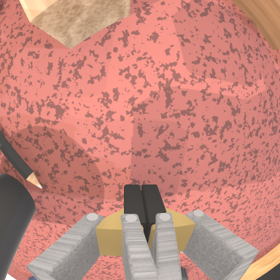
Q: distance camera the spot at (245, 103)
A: 3.3 inches
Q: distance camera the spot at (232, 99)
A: 3.3 inches
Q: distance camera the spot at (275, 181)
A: 4.4 inches
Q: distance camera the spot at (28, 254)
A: 5.0 inches
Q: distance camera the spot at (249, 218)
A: 4.8 inches
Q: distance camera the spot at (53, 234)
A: 4.3 inches
